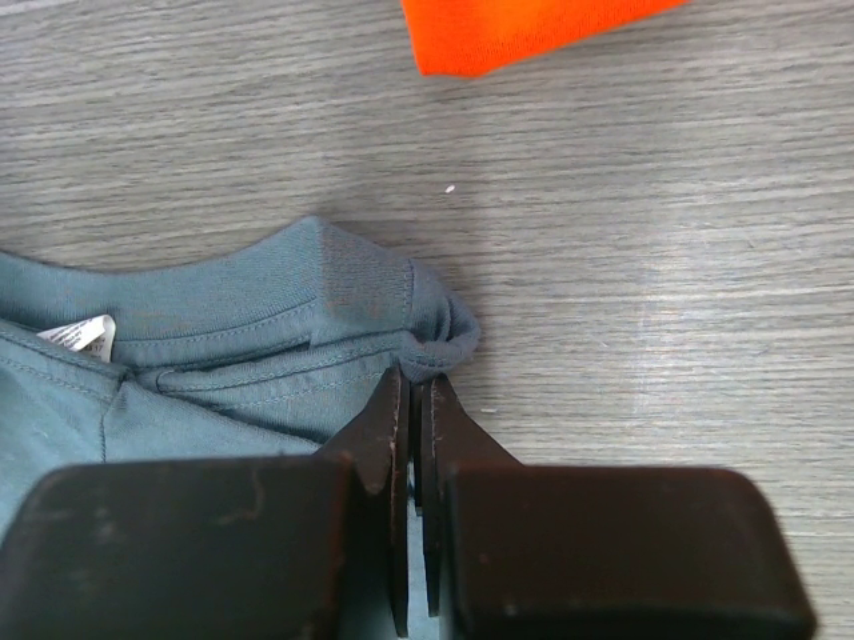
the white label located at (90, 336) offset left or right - 10 cm left
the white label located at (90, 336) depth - 16 cm
